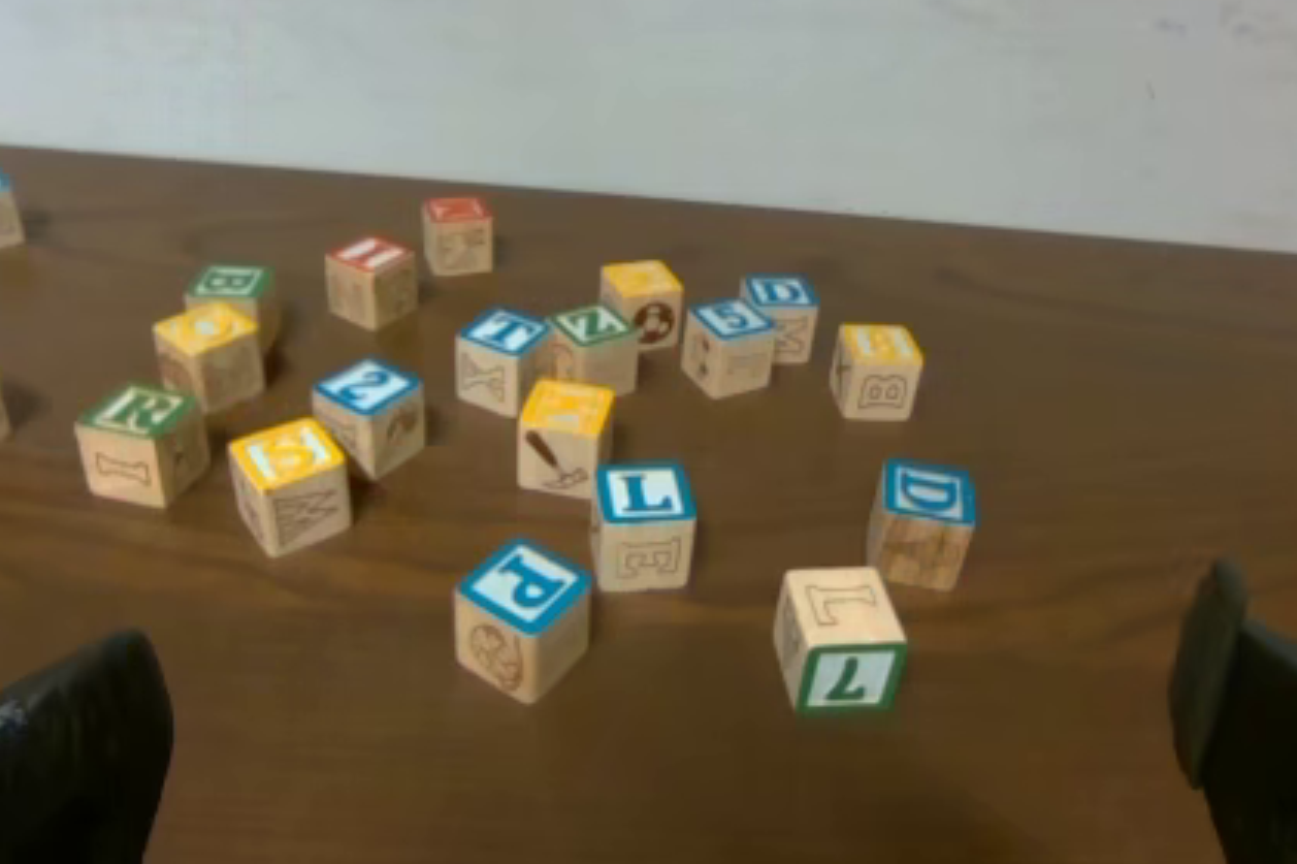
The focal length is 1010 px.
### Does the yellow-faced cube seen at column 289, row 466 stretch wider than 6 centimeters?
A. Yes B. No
B

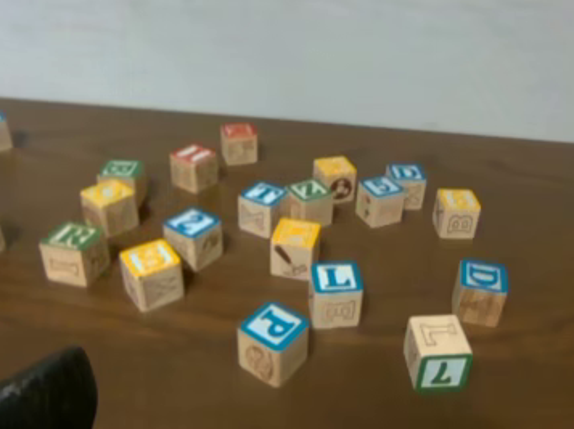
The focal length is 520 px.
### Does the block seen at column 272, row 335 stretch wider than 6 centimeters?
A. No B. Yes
A

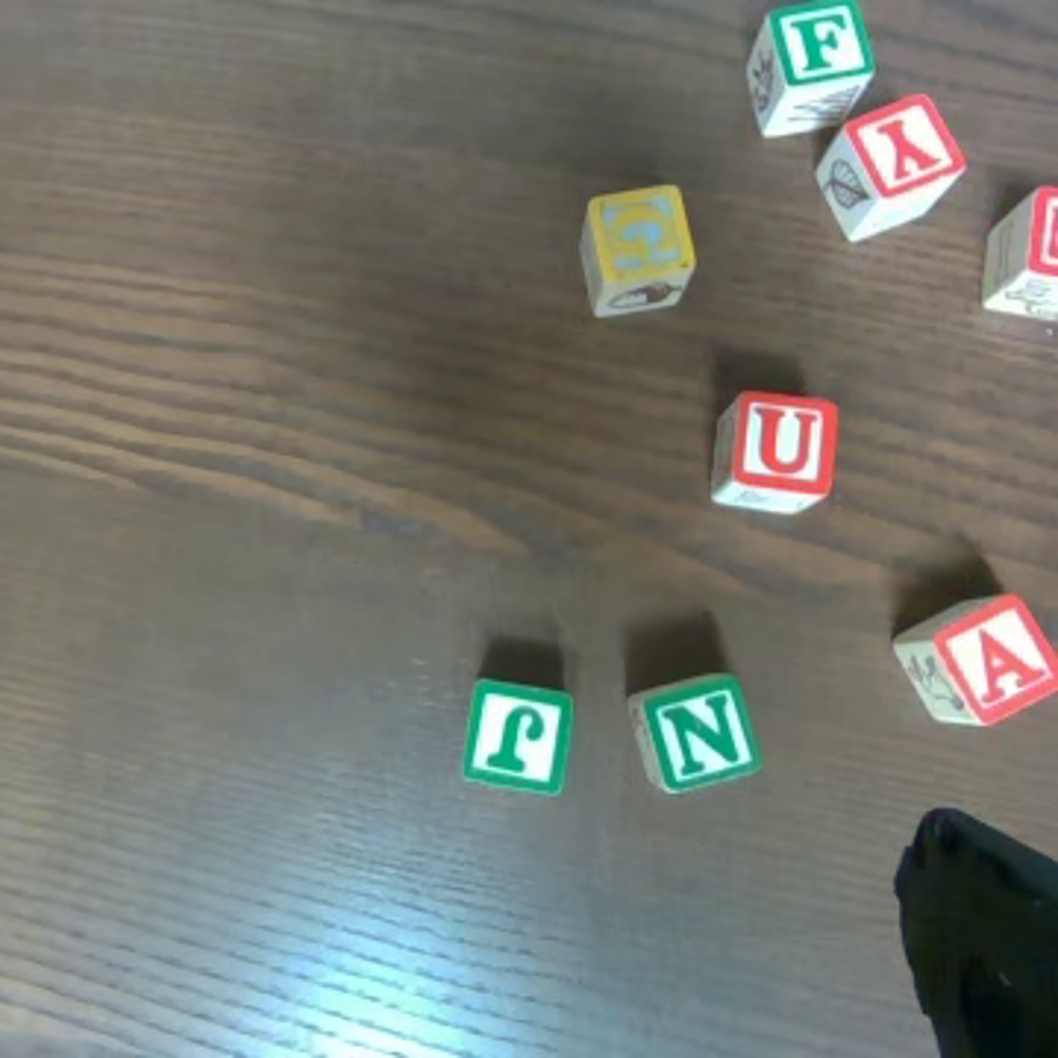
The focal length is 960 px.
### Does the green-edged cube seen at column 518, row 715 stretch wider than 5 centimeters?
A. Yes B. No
B

